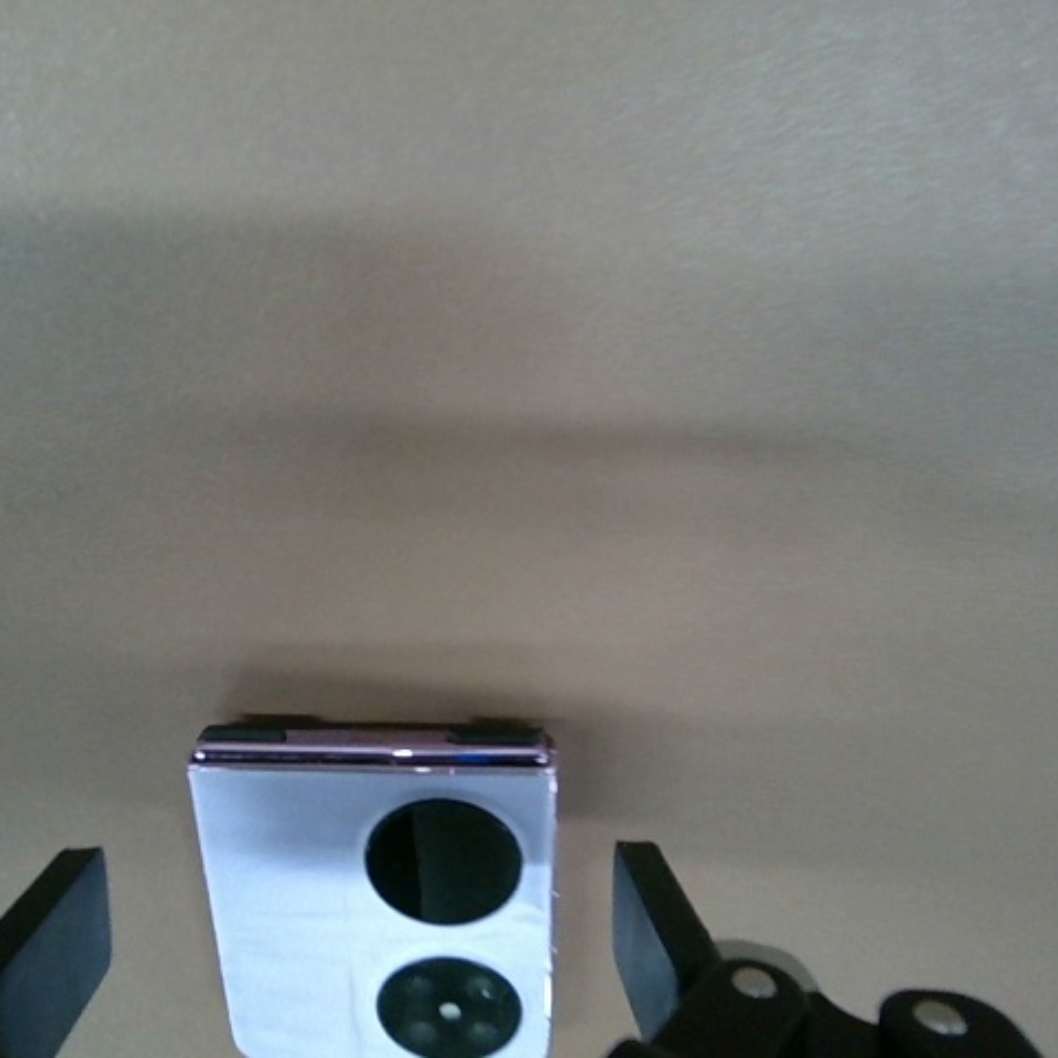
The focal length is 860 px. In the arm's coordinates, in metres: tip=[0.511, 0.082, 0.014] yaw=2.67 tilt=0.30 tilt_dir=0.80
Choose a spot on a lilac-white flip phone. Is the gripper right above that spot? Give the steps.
Lilac-white flip phone: at (375, 893)
Spot straight below the gripper: (370, 837)
Error right in the image ≈ 0.001 m
Error up in the image ≈ -0.014 m
Image right, in the arm's axes = (cos(yaw), sin(yaw)) = (cos(2.67), sin(2.67)) = (-0.891, 0.454)
Image up, in the arm's axes = (-sin(yaw), cos(yaw)) = (-0.454, -0.891)
Move = error right × image right + error up × image up = 0.001 × (-0.891, 0.454) + (-0.014) × (-0.454, -0.891) = (0.005, 0.013) m
New position = tip + move = (0.511, 0.082) + (0.005, 0.013) = (0.516, 0.095) m
Distance to move = √(0.005² + 0.013²) = 0.014 m
Lined up (within 0.02 m)? 0.014 < 0.02, so yes
